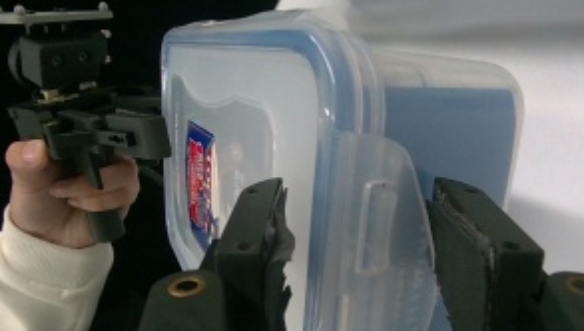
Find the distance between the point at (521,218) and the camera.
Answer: 6.9 inches from the camera.
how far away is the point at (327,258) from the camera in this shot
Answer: It's roughly 3.3 inches from the lens.
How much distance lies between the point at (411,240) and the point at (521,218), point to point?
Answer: Around 4.2 inches, point to point.
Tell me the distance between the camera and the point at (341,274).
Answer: Its depth is about 3.4 inches.
